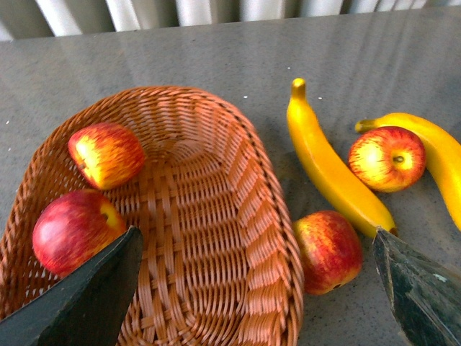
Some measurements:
Suppose you trimmed away the left half of the picture. Would most of the large banana at (328, 173) remain?
1. yes 2. no
Answer: 1.
Someone who gets it right says the large banana at (328, 173) is on which side of the gripper in the camera view, left or right?
1. left 2. right
Answer: 2.
